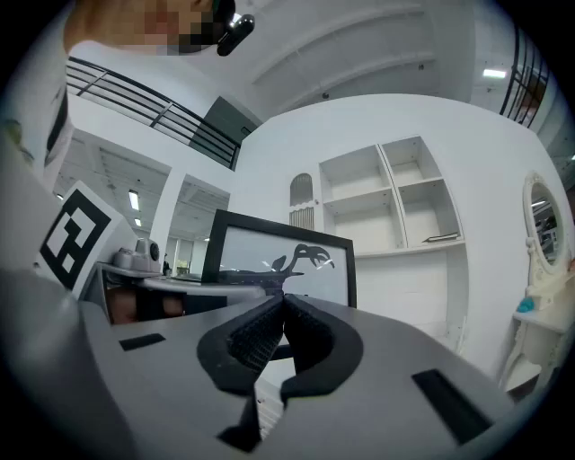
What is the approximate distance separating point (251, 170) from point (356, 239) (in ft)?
5.899

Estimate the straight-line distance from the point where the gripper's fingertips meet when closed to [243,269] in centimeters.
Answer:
5.2

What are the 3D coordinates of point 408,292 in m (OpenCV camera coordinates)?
(0.694, 0.374, 0.584)

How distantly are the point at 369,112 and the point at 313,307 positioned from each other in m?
1.734

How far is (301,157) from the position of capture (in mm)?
1381

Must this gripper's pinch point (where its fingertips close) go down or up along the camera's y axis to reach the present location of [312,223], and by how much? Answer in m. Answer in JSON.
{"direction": "up", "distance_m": 0.079}

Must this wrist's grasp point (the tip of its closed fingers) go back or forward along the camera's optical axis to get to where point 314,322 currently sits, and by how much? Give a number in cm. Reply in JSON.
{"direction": "back", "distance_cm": 3.7}

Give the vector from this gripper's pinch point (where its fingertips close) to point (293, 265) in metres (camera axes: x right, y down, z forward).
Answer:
(0.014, -0.004, 0.064)

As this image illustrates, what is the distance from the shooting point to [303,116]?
5.316 ft

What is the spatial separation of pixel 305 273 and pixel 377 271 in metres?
0.786

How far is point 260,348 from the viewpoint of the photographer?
0.070m

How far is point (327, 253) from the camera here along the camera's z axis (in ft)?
0.674

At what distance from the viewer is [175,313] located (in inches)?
2.82

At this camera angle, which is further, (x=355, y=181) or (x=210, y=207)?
(x=210, y=207)

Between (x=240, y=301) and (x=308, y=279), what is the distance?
0.100m

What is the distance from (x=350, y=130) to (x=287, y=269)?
4.894 feet

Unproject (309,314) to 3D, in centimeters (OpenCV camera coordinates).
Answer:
(1.3, 5.3, 7.5)

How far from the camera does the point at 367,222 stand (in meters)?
0.840

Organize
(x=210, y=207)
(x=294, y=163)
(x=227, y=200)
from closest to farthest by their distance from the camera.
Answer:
(x=294, y=163), (x=227, y=200), (x=210, y=207)

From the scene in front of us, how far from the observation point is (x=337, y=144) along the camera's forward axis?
1.143m

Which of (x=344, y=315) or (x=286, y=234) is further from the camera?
(x=286, y=234)

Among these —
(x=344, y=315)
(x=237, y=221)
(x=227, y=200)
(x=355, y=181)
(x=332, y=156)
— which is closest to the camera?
(x=344, y=315)

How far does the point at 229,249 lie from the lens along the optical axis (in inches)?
5.39

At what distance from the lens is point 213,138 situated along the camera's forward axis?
7.506 ft

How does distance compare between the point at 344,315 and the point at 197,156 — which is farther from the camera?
the point at 197,156

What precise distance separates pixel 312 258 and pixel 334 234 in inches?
30.24

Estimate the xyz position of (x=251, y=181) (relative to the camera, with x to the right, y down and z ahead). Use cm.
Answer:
(-53.1, -67.4, 187.2)
